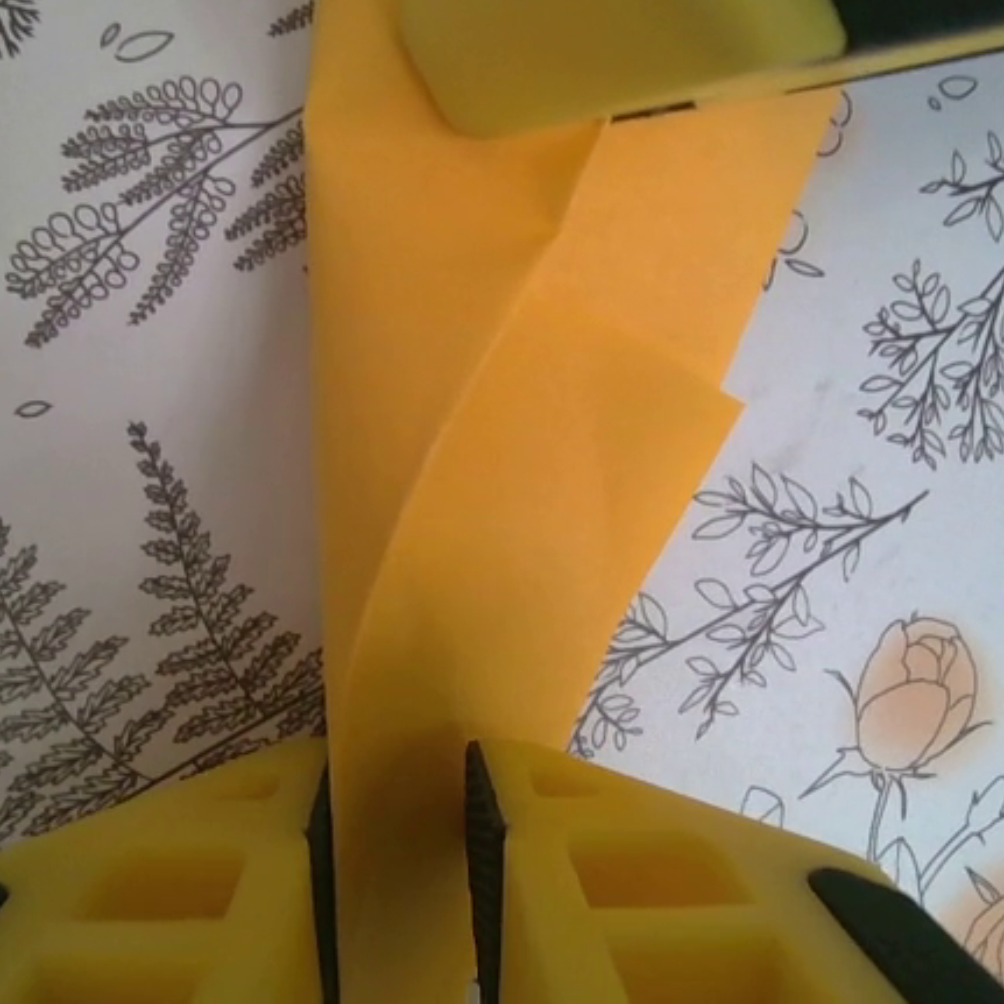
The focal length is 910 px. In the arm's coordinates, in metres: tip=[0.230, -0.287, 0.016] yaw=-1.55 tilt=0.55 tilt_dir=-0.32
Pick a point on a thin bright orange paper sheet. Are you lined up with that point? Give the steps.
Thin bright orange paper sheet: at (532, 303)
Spot straight below the gripper: (409, 778)
Offset right in the image ≈ 0.012 m
Offset up in the image ≈ 0.048 m
Image right, in the arm's axes = (cos(yaw), sin(yaw)) = (cos(-1.55), sin(-1.55)) = (0.021, -1.000)
Image up, in the arm's axes = (-sin(yaw), cos(yaw)) = (1.000, 0.021)
Move = offset right × image right + offset up × image up = 0.012 × (0.021, -1.000) + 0.048 × (1.000, 0.021) = (0.048, -0.011) m
Goal = tip + move = (0.230, -0.287) + (0.048, -0.011) = (0.278, -0.298) m
Length of the move = √(0.048² + (-0.011)²) = 0.049 m
Lined up (within 0.02 m)? 0.049 ≥ 0.02, so no
